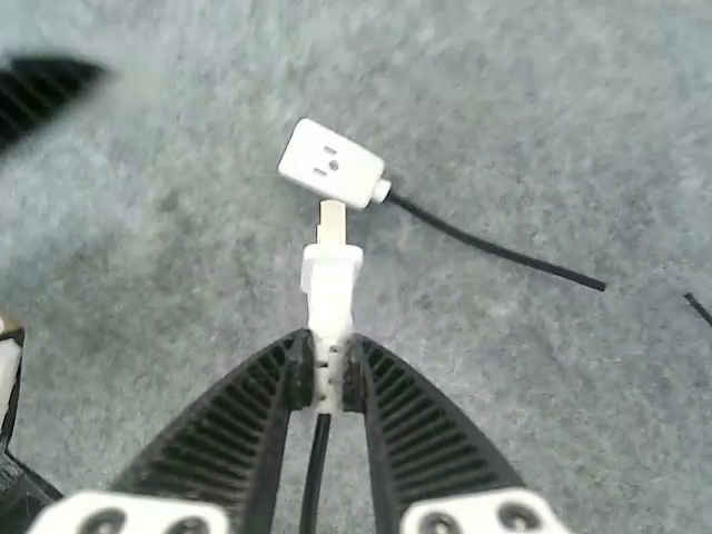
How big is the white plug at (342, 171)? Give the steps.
Actual span: about 5.7 cm
Edges: (288, 143), (387, 194)
Apparent span = sqrt((387 - 288)^2 + (194 - 143)^2) = 111 px
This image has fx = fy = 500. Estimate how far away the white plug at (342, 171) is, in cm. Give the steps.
Distance from the camera = focal length * actual span / apparent span = 500 * 5.7 / 111 = 25.7 cm
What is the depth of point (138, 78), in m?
0.262
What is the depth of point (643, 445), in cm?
30.0
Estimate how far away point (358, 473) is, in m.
0.286
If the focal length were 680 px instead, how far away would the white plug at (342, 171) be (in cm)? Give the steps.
Distance from the camera = focal length * actual span / apparent span = 680 * 5.7 / 111 = 34.9 cm
